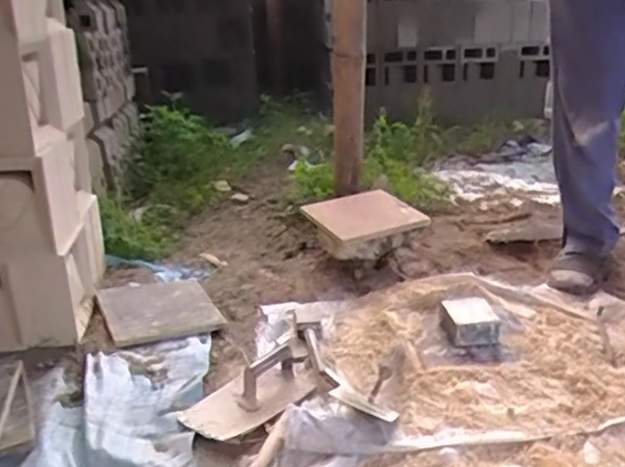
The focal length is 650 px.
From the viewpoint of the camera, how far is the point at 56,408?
1.097 meters

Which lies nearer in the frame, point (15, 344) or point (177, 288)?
point (15, 344)

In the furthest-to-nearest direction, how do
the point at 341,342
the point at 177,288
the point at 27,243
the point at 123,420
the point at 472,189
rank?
1. the point at 472,189
2. the point at 177,288
3. the point at 341,342
4. the point at 27,243
5. the point at 123,420

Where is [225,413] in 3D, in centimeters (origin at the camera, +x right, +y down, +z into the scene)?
(-14.7, 30.5, 109.6)

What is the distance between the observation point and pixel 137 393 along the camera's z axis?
1.134m

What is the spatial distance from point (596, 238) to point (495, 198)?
58.5cm

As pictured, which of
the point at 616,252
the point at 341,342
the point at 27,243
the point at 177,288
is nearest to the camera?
the point at 27,243

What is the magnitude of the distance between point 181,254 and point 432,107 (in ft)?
4.463

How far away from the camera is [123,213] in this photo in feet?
5.898

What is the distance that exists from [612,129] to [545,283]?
15.18 inches

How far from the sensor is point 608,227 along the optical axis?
1548mm

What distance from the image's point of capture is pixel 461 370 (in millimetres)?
1196

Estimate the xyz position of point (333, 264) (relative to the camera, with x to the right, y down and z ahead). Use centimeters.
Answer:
(5.4, 7.7, 164.2)

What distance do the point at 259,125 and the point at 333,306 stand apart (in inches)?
64.45

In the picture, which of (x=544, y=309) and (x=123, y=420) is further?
(x=544, y=309)

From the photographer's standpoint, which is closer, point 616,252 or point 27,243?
point 27,243

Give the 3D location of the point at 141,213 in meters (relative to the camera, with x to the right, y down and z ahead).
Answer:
(-0.492, -0.056, 1.865)

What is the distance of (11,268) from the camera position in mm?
1197

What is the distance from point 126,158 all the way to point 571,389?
146.3 cm

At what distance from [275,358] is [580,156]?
833 millimetres

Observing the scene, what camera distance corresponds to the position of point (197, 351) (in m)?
1.265

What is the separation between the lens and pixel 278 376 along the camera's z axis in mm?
1192

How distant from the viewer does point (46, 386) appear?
1.142 metres
